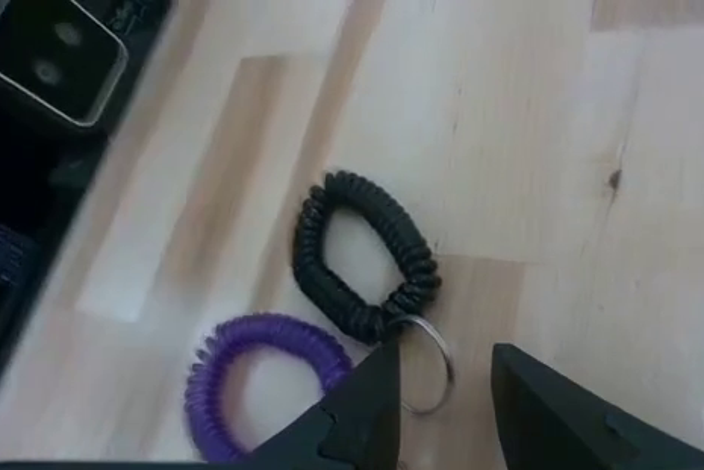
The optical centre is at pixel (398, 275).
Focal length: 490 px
Query: In the camera frame (x forward, y left, z up), what are the coordinates of the purple spring keychain if the origin is placed at the point where the gripper's fingertips meet? Use m.
Result: [0.033, 0.054, 0.002]
Query: How is the black coil positioned relative to the gripper's fingertips? Answer with x, y, z in m, where the camera axes are x forward, y left, z up.
Result: [0.020, 0.021, 0.007]
